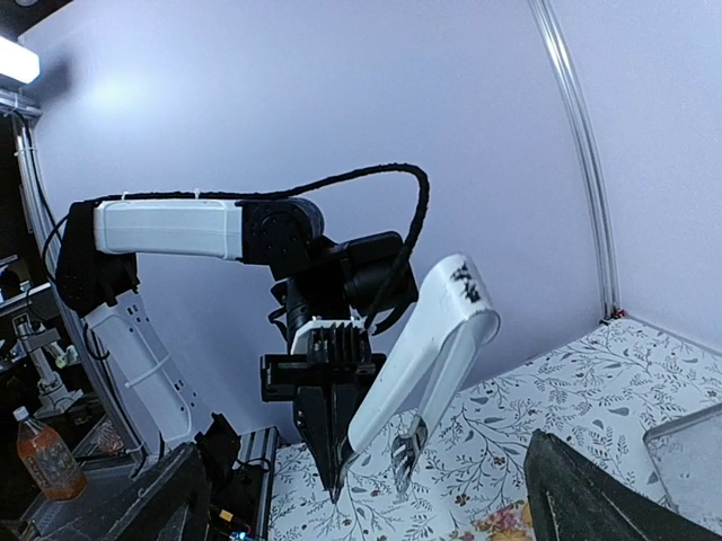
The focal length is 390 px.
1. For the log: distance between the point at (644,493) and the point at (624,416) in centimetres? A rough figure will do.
14
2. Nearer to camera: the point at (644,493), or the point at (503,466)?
point at (644,493)
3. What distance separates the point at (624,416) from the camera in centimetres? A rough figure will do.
41
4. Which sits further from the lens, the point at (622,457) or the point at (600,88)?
point at (600,88)
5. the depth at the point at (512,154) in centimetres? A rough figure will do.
64
